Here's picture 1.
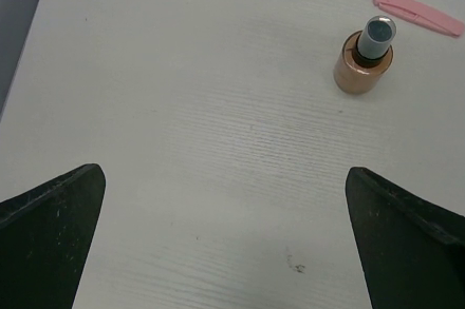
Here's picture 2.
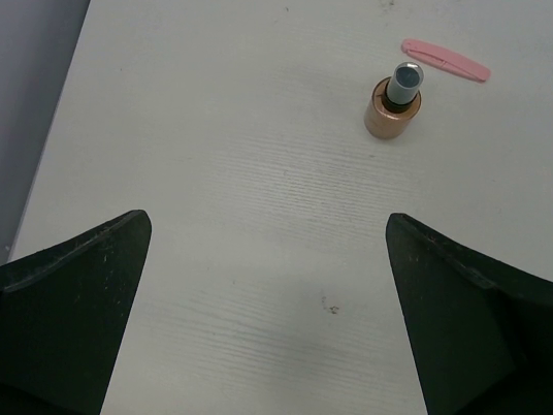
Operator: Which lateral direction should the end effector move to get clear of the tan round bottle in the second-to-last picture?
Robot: left
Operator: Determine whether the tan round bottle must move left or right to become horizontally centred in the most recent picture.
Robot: left
